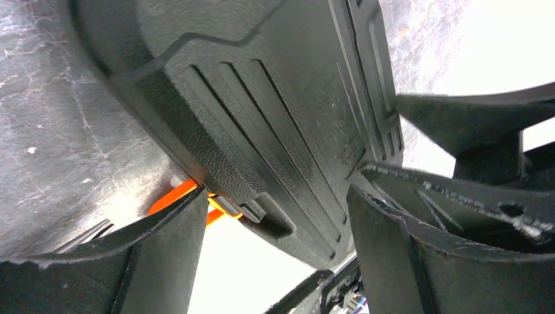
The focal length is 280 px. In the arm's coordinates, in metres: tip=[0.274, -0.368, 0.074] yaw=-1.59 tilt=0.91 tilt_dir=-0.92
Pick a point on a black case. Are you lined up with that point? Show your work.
Black case: pixel (251, 81)
Going straight down, the gripper lands at: (278, 193)
Offset right in the image ≈ -0.018 m
Offset up in the image ≈ 0.059 m
Image right, in the arm's axes = (cos(yaw), sin(yaw)) = (cos(-1.59), sin(-1.59)) = (-0.019, -1.000)
Image up, in the arm's axes = (-sin(yaw), cos(yaw)) = (1.000, -0.019)
Move = offset right × image right + offset up × image up = -0.018 × (-0.019, -1.000) + 0.059 × (1.000, -0.019) = (0.059, 0.017) m
New position = tip + move = (0.274, -0.368) + (0.059, 0.017) = (0.333, -0.351) m
Length of the move = √(0.059² + 0.017²) = 0.061 m
Lined up (within 0.02 m)? 0.061 ≥ 0.02, so no
